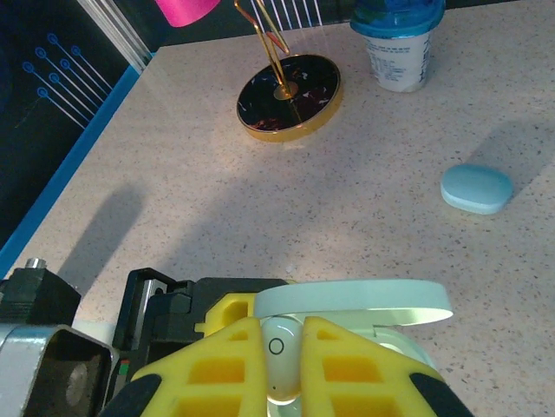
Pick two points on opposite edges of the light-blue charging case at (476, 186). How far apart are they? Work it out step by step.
True span ≈ 4.5 cm
Edges: (470, 211), (482, 166)
Span in pixels = √((482 − 470)² + (211 − 166)²) = 47 px
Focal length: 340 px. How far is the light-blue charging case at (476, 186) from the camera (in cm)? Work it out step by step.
Distance = focal length × true span ÷ span in pixels = 340 × 4.5 ÷ 47 = 32.6 cm
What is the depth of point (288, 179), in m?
0.42
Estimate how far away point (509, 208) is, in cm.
31.6
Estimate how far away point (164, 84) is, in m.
0.65
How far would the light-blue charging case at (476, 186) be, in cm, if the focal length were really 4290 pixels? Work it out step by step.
Distance = focal length × true span ÷ span in pixels = 4290 × 4.5 ÷ 47 = 410.7 cm
